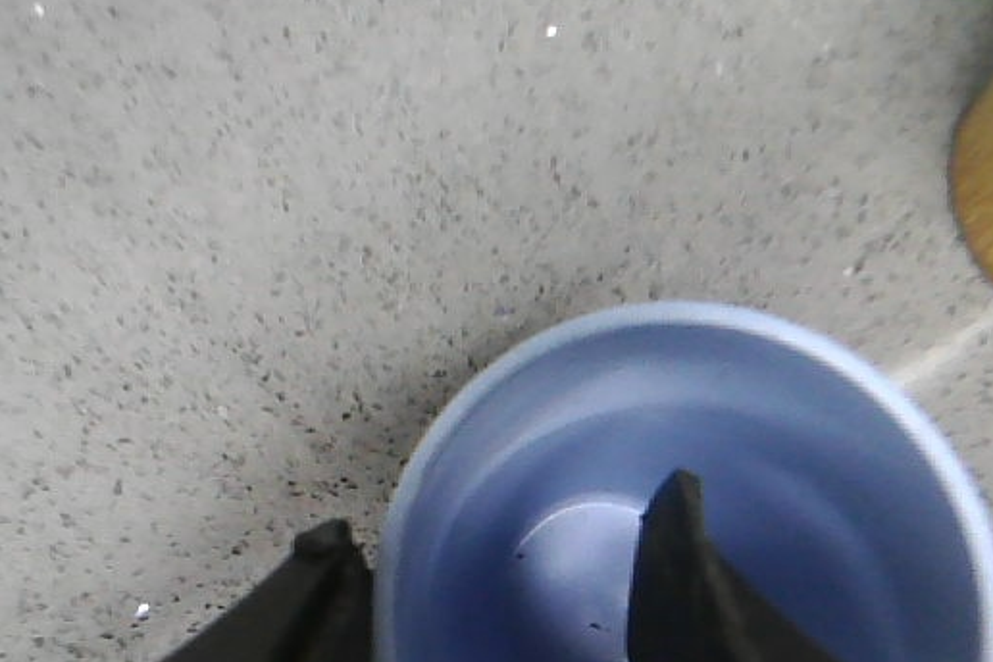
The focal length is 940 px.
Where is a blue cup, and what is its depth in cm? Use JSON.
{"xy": [841, 503], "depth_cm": 13.9}
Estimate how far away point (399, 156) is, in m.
0.243
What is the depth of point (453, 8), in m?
0.252
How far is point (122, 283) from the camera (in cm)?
23.5
